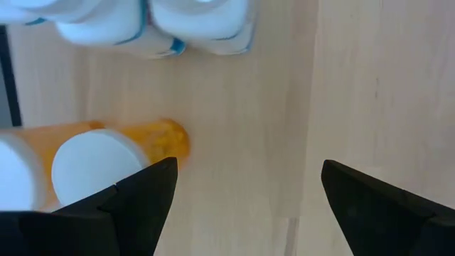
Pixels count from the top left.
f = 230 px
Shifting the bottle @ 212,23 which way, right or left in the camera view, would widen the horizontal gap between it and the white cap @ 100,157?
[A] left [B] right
B
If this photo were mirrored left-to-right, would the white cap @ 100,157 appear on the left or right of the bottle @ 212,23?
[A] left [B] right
B
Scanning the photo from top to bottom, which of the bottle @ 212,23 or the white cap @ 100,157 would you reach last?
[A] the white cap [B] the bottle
A
